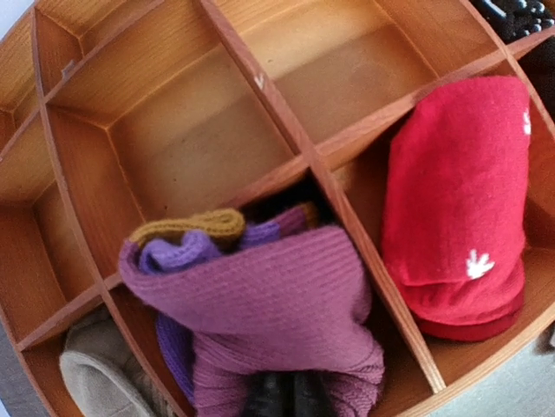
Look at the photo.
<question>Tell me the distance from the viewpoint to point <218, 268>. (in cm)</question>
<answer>6.2 cm</answer>
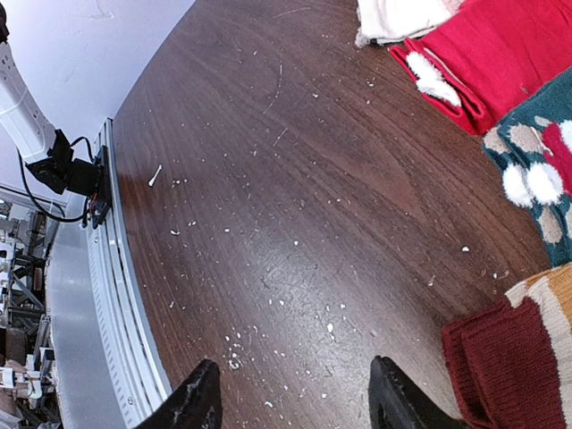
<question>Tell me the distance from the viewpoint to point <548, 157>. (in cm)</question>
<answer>10.8 cm</answer>
